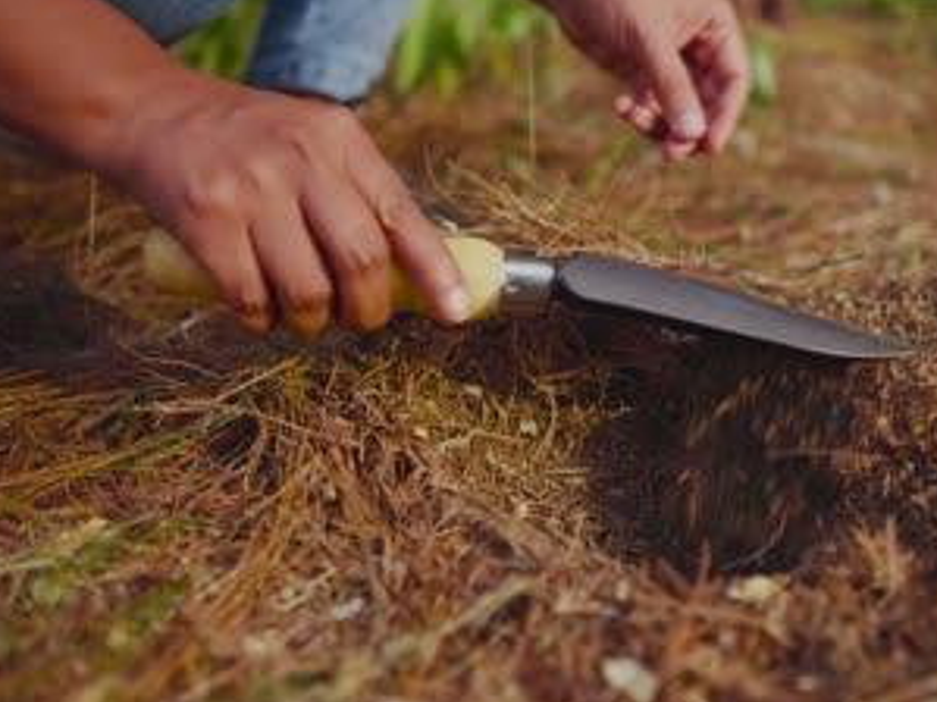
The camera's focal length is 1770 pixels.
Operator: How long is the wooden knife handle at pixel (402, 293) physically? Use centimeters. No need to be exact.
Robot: 14 centimeters, roughly.
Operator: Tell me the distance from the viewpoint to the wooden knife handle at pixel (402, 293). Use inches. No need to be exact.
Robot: 28 inches, roughly.
